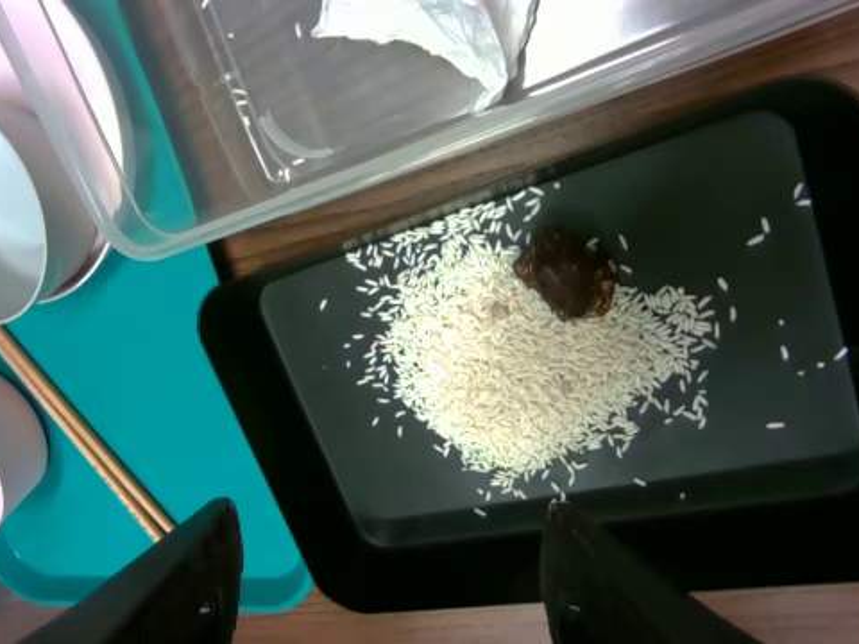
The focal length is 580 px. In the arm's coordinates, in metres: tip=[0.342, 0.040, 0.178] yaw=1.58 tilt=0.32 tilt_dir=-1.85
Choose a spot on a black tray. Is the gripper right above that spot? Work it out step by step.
Black tray: at (816, 503)
Spot straight below the gripper: (513, 269)
Error right in the image ~ 0.138 m
Error up in the image ~ -0.093 m
Image right, in the arm's axes = (cos(yaw), sin(yaw)) = (cos(1.58), sin(1.58)) = (-0.009, 1.000)
Image up, in the arm's axes = (-sin(yaw), cos(yaw)) = (-1.000, -0.009)
Move = error right * image right + error up * image up = 0.138 * (-0.009, 1.000) + (-0.093) * (-1.000, -0.009) = (0.092, 0.139) m
Goal = tip + move = (0.342, 0.040) + (0.092, 0.139) = (0.434, 0.179) m
Distance to move = sqrt(0.092**2 + 0.139**2) = 0.167 m
Lined up (within 0.02 m)? 0.167 >= 0.02, so no
